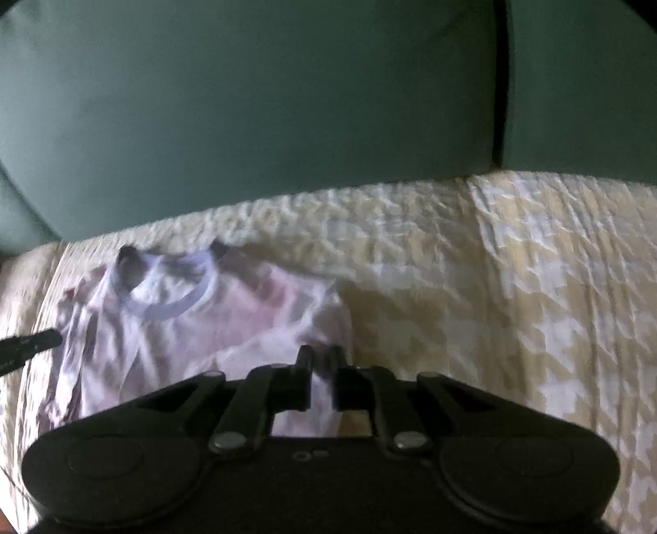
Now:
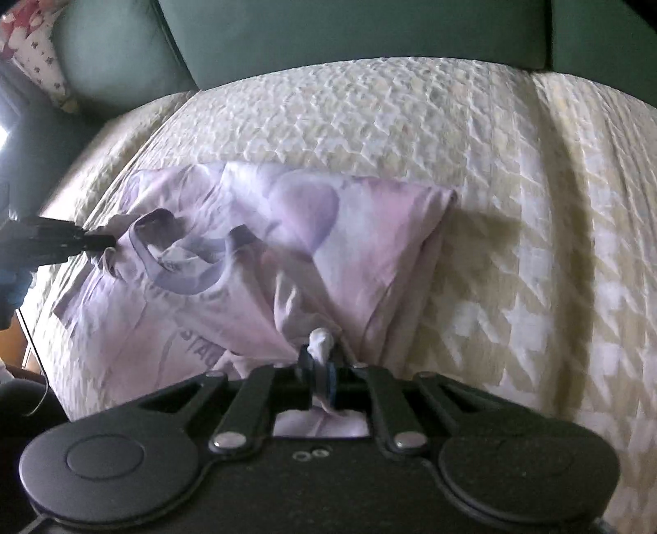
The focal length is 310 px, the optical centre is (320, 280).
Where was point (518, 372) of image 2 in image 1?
out of view
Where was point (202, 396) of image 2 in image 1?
on the gripper
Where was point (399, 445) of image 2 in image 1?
on the gripper
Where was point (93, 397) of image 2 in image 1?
out of view
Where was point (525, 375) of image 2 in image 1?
out of view
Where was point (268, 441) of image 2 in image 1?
on the gripper
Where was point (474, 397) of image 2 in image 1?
on the gripper
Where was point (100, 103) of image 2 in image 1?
out of view
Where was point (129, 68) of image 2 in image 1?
out of view
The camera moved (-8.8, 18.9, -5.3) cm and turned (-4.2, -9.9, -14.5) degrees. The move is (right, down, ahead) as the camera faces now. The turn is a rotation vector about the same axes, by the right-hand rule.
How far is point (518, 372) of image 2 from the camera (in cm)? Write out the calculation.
In image 1: out of view, so can't triangulate
Depth ~ 13.0 cm
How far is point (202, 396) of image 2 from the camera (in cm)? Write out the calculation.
In image 1: it moves with the camera, so can't triangulate
Depth ~ 7.2 cm
